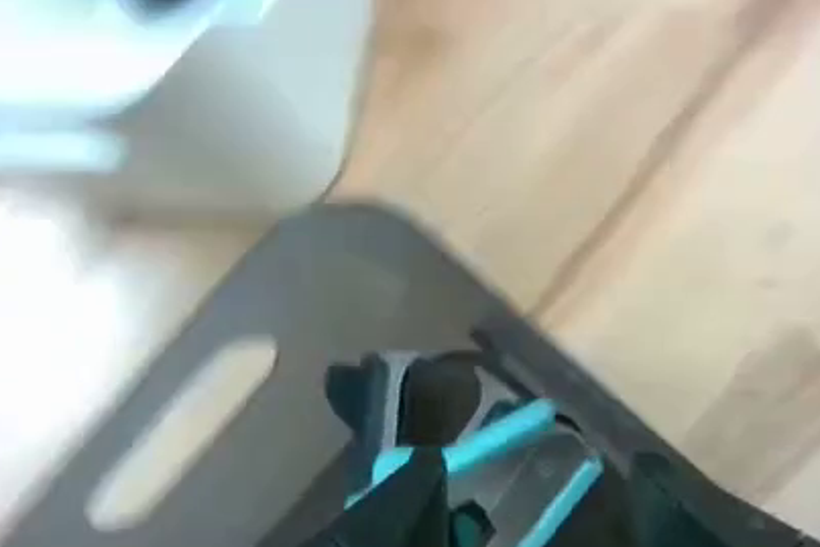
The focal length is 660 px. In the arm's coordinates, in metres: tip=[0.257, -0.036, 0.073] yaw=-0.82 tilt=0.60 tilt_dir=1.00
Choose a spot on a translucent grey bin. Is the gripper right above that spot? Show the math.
Translucent grey bin: pixel (210, 399)
Going straight down, the gripper lands at: (559, 491)
Gap right in the picture ≈ -0.121 m
Gap up in the picture ≈ 0.033 m
Picture right, in the arm's axes = (cos(yaw), sin(yaw)) = (cos(-0.82), sin(-0.82)) = (0.682, -0.731)
Picture up, in the arm's axes = (-sin(yaw), cos(yaw)) = (0.731, 0.682)
Move = gap right × picture right + gap up × picture up = -0.121 × (0.682, -0.731) + 0.033 × (0.731, 0.682) = (-0.058, 0.111) m
Goal = tip + move = (0.257, -0.036) + (-0.058, 0.111) = (0.199, 0.075) m
Distance to move = √((-0.058)² + 0.111²) = 0.125 m
Lined up (within 0.02 m)? 0.125 ≥ 0.02, so no
